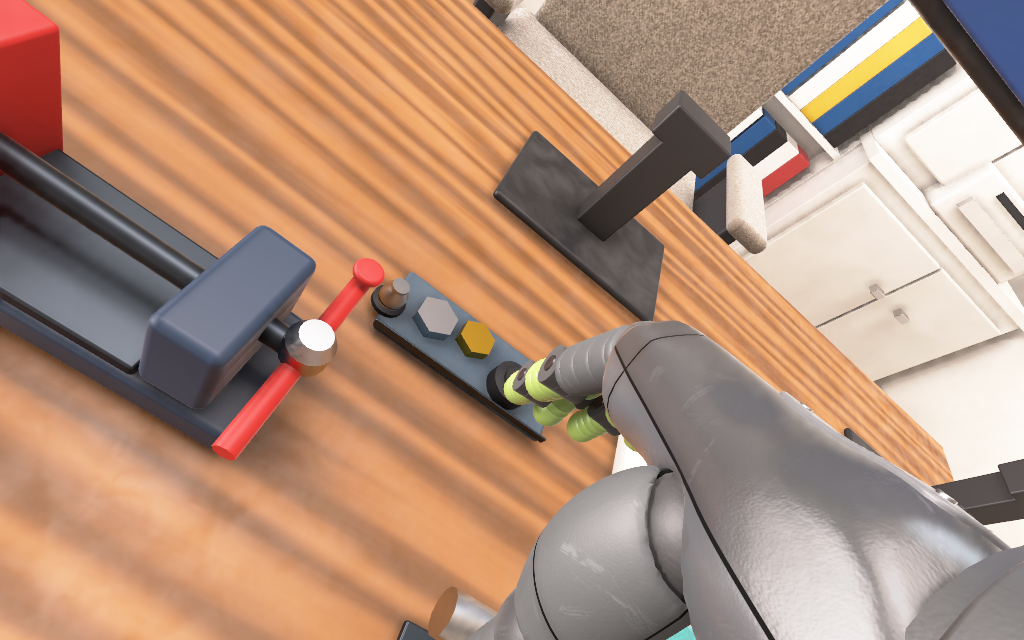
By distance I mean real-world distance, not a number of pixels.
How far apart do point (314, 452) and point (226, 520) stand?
0.079m

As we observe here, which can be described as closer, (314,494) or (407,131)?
(314,494)

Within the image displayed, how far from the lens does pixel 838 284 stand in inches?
106.92

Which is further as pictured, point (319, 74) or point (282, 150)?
point (319, 74)

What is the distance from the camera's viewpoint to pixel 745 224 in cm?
128.3

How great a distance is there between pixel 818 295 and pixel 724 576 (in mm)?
3176

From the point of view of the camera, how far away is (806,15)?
1.382 metres

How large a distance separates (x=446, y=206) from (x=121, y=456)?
0.439m

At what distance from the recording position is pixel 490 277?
2.155 ft

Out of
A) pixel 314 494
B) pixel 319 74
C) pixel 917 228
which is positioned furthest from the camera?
pixel 917 228

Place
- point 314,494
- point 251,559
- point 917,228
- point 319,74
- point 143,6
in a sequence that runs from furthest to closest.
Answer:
point 917,228 > point 319,74 > point 143,6 > point 314,494 > point 251,559

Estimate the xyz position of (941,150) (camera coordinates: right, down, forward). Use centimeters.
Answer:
(189.2, -74.7, 227.0)

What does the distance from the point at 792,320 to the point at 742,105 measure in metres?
0.766

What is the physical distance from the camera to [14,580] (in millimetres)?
299

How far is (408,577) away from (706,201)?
4.785 feet

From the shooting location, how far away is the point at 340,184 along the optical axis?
584 millimetres

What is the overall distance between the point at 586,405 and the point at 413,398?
1.056 ft

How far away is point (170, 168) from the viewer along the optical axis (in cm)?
47.4

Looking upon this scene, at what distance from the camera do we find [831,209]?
8.102ft

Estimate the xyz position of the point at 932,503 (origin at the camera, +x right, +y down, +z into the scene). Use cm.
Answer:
(5.8, 2.5, 7.1)

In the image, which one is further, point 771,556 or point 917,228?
point 917,228

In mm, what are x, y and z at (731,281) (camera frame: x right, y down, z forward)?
(463, -81, 1086)

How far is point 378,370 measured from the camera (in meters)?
0.501
